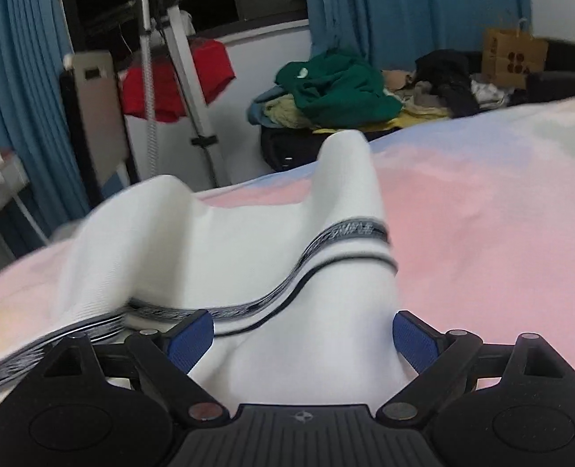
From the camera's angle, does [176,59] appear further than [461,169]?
Yes

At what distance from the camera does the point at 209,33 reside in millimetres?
1320

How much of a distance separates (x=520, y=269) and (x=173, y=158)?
149.3 cm

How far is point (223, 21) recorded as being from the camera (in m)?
1.388

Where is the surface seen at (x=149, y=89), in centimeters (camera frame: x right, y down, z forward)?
(-41.3, -42.3, 85.2)

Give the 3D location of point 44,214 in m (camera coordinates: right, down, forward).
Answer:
(-1.366, -0.104, 1.473)

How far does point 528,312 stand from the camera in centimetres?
19.0

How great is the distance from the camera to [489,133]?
397mm

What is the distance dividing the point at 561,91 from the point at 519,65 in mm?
545

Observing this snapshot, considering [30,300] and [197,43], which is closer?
[30,300]

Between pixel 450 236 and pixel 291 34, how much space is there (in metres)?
1.415

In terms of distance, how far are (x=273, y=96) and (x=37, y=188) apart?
1.343 m

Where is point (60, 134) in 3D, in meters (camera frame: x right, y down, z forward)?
(-1.149, -0.488, 1.312)

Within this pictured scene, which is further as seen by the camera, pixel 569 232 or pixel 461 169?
pixel 461 169

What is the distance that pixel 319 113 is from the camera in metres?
1.030

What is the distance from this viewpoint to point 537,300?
19.5cm

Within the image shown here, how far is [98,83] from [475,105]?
3.964 feet

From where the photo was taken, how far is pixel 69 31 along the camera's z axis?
3.710ft

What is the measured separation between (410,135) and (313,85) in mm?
767

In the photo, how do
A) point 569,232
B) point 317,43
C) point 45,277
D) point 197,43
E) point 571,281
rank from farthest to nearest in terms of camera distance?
point 317,43 → point 197,43 → point 45,277 → point 569,232 → point 571,281

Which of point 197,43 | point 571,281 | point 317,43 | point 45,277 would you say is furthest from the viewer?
point 317,43

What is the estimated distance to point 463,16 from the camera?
1.226 metres

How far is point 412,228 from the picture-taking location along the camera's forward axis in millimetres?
288
